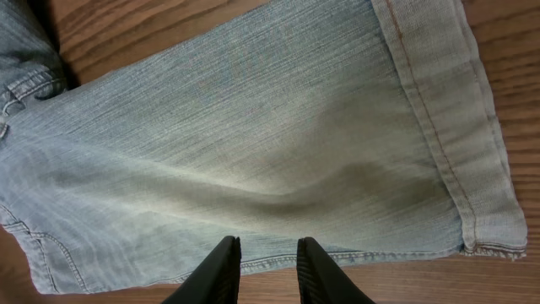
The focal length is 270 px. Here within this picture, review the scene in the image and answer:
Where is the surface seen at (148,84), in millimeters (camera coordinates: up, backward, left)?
(49, -203, 89)

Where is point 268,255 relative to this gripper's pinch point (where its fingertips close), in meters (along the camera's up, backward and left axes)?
(-0.061, -0.155, -0.001)

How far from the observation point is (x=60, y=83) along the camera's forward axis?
0.221 metres

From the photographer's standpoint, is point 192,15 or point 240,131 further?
point 240,131

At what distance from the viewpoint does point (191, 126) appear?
8.22 inches

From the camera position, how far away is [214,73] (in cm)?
18.4

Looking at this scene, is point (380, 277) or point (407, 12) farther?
point (380, 277)

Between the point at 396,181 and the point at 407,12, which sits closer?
the point at 407,12

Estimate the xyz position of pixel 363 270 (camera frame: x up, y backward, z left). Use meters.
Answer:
(-0.100, -0.226, -0.080)

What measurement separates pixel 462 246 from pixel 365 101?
12.7 centimetres

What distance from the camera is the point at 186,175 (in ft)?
0.764

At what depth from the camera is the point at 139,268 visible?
0.322m

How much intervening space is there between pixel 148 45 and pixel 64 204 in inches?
8.95

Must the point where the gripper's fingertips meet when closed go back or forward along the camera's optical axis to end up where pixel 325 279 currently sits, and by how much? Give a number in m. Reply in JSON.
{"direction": "back", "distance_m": 0.032}

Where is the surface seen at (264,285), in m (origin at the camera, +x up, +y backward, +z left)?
(-0.133, -0.271, 0.003)

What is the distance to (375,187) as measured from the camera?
7.45 inches

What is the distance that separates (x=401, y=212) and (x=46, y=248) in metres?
0.409

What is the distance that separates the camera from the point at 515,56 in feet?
0.443

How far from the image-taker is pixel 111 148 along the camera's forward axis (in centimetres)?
24.2

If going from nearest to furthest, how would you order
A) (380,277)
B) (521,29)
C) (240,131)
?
(521,29), (240,131), (380,277)

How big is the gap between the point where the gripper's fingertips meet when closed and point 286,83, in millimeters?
111

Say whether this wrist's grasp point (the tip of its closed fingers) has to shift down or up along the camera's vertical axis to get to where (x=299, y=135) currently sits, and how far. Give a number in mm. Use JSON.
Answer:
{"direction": "up", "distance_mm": 45}

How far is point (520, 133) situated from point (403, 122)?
2.35 inches

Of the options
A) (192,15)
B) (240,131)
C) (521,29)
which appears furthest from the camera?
(240,131)

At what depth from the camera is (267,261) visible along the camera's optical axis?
0.832ft

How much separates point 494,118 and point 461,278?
127mm
